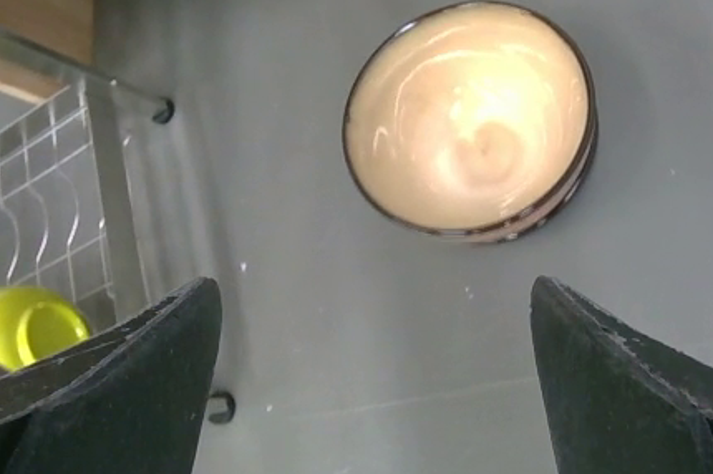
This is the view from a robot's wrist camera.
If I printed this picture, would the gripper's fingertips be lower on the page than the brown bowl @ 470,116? Yes.
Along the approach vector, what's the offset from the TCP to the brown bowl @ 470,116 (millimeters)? Approximately 201 millimeters.
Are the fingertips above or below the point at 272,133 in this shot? Below.
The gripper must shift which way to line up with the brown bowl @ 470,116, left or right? Right.
